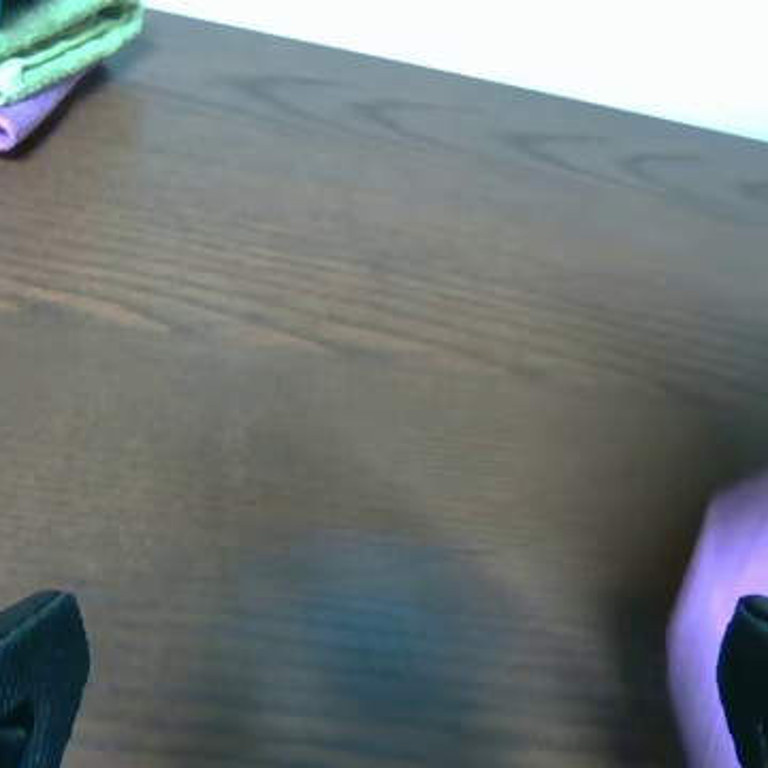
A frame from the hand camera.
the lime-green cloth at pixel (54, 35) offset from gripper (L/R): left by 0.193 m
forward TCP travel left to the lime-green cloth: 0.361 m
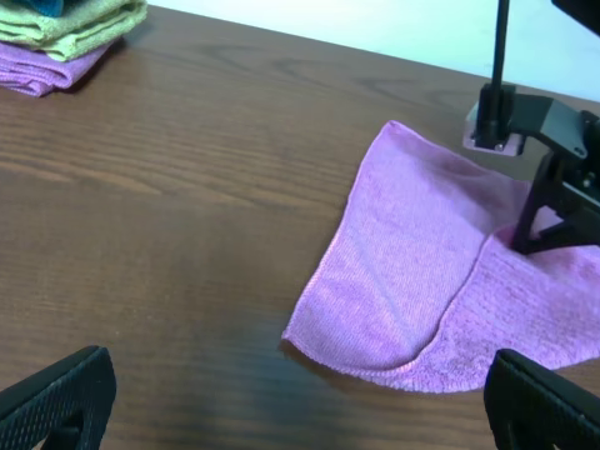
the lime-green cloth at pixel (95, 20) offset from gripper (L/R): left by 0.194 m
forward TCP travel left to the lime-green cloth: 0.362 m
